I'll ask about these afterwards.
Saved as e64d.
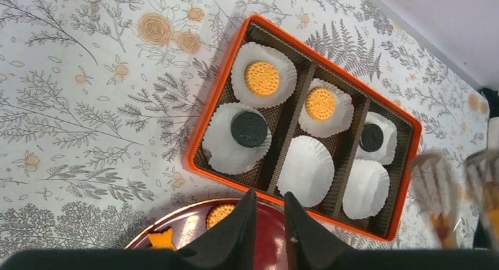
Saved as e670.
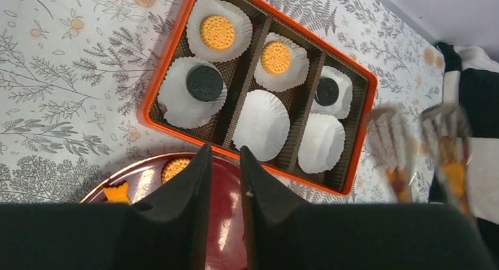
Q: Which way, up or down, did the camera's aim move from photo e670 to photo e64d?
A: Up
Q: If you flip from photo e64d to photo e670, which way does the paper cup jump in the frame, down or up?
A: Up
